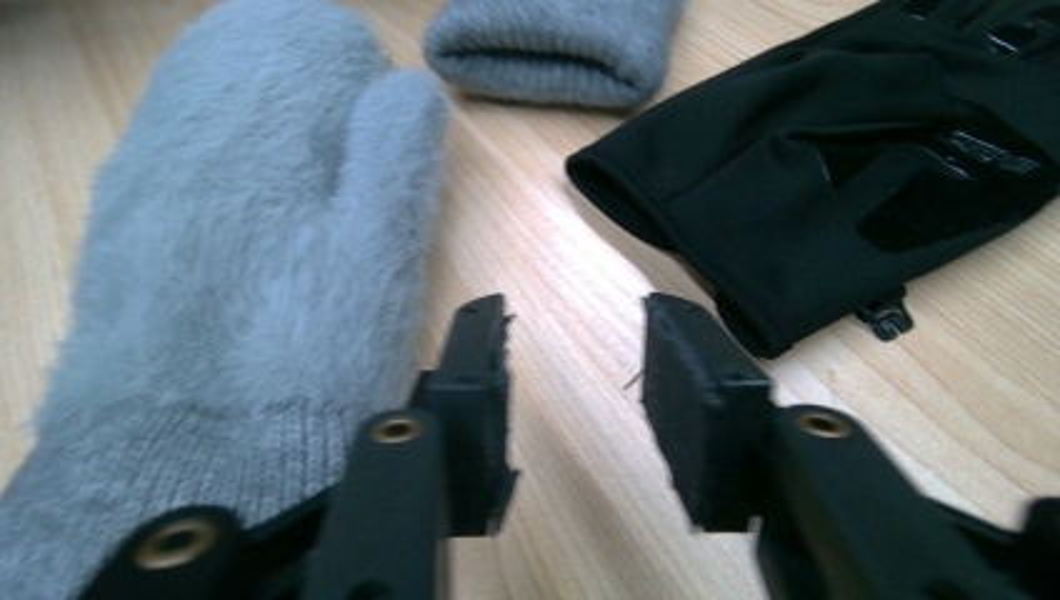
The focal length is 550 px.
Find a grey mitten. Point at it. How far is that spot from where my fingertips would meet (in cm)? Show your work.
Where the fingertips would meet: pixel (572, 331), depth ≈ 11.2 cm
Grey mitten: pixel (531, 51), depth ≈ 19.4 cm
Forward = object depth − fingertip depth = 19.4 − 11.2 = 8.2 cm
Right of the fingertips ≈ -0.8 cm
Down from the fingertips ≈ -9.5 cm
Total distance = √(forward² + right² + down²) = √(8.2² + (-0.8)² + (-9.5)²) = 12.6 cm
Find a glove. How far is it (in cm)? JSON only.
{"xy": [851, 158], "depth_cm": 16.4}
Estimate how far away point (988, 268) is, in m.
0.159
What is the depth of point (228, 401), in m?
0.101
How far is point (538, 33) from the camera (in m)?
0.185
